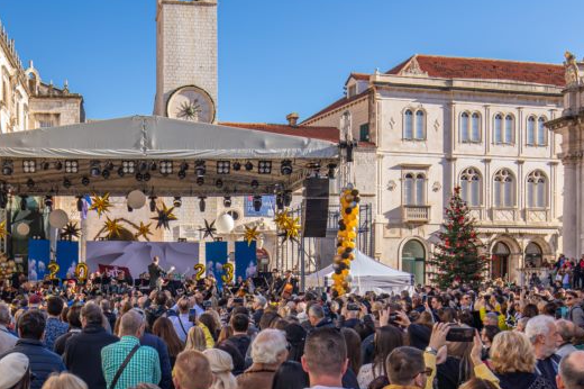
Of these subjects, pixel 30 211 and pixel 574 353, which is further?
pixel 30 211

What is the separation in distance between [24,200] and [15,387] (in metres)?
25.8

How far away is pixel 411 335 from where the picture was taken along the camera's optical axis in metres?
7.93

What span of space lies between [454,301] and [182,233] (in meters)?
29.5

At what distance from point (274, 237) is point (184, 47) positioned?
11.0 m

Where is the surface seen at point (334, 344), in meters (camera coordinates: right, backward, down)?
(0.20, -4.60, 0.72)

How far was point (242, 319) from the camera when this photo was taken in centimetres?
891

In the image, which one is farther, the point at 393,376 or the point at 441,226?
the point at 441,226

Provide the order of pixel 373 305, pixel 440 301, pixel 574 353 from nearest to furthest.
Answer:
pixel 574 353
pixel 373 305
pixel 440 301

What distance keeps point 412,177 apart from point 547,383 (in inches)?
1868

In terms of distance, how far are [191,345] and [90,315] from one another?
3.15 ft

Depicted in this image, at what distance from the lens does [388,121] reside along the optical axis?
52875 millimetres

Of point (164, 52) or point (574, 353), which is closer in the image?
point (574, 353)

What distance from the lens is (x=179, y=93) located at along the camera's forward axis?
4844cm

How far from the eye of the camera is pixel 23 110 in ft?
156

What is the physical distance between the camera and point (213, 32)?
49.0 m

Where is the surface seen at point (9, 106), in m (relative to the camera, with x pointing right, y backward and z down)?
(-12.52, -41.31, -3.90)

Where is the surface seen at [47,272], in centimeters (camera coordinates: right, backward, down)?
(-760, -2923, 244)

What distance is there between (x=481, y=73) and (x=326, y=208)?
124ft

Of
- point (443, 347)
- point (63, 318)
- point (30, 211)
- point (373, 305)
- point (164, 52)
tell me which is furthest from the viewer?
point (164, 52)

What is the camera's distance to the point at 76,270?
2981 cm

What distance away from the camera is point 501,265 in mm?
54632

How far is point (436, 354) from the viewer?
19.9 feet
